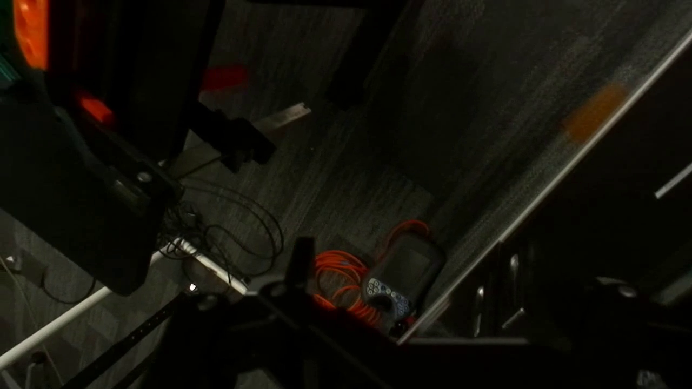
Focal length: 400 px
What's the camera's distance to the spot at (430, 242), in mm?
1195 millimeters
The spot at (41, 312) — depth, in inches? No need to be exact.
90 inches
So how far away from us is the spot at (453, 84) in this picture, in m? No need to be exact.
1.00 meters
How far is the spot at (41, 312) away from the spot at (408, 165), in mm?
2366 millimeters
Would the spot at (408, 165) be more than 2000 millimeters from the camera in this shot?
No
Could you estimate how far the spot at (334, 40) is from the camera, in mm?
1048 millimeters
